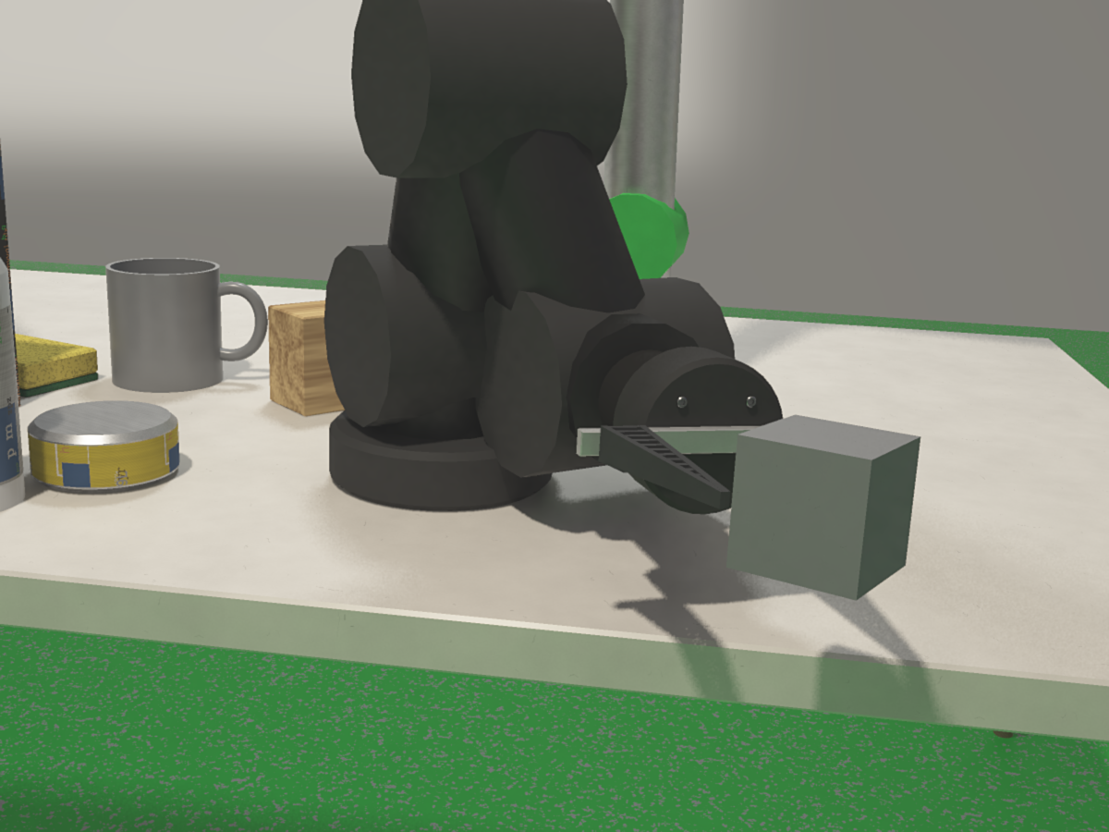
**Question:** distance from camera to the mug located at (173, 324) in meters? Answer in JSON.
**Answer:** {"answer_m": 0.926}

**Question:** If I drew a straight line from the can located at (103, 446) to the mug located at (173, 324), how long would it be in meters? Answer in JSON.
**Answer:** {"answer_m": 0.237}

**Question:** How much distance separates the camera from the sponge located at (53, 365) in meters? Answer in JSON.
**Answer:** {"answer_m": 0.924}

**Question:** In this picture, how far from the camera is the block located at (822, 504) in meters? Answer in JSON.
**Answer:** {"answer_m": 0.442}

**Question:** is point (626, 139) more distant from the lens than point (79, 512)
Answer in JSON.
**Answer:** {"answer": true}

